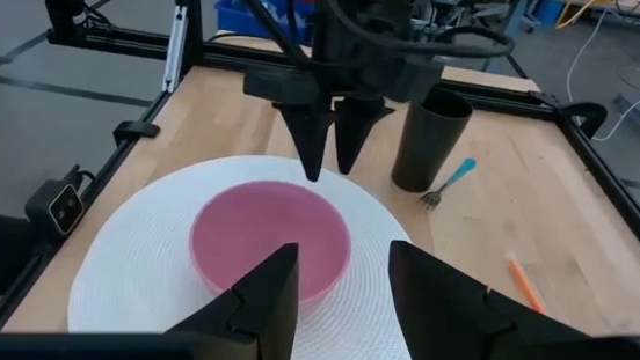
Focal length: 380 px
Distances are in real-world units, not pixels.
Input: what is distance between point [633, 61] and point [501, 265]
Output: It's about 167.7 in.
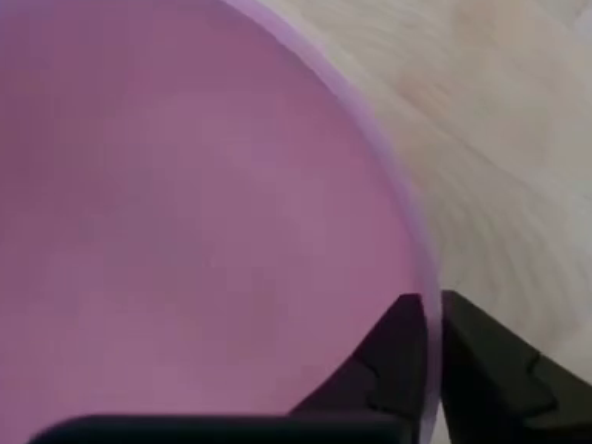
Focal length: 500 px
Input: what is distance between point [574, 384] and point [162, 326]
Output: It's about 4.5 in.
